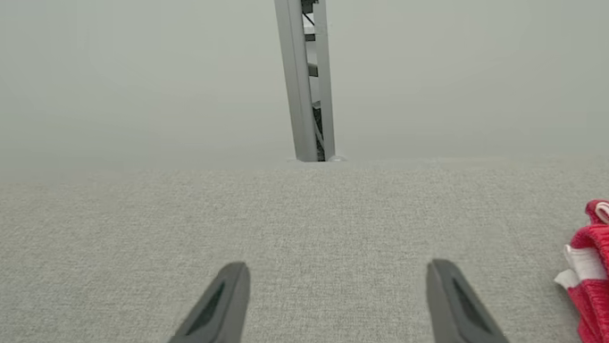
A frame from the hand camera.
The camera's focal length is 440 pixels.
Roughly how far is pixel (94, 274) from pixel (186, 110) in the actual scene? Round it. ~15 inches
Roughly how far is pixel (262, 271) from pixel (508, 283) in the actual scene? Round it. ~6 inches
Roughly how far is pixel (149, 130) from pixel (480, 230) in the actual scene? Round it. ~21 inches
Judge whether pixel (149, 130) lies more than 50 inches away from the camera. no
